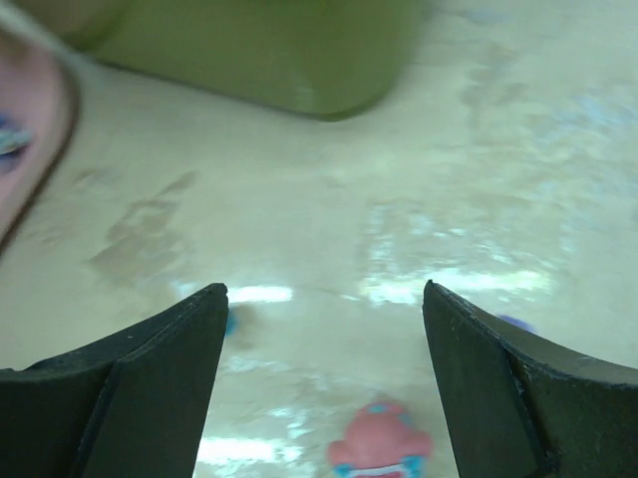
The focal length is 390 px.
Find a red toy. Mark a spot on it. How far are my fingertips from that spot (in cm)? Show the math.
Where the fingertips would meet: pixel (323, 292), depth ≈ 14.9 cm
Red toy: pixel (382, 445), depth ≈ 20.6 cm
Ahead = object depth - fingertip depth = 20.6 - 14.9 = 5.7 cm
Right of the fingertips ≈ 3.1 cm
Down from the fingertips ≈ 8.8 cm
Distance = √(ahead² + right² + down²) = √(5.7² + 3.1² + 8.8²) = 10.9 cm
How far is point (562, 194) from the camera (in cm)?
26.4
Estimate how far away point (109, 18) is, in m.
0.25
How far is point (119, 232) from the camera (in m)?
0.33
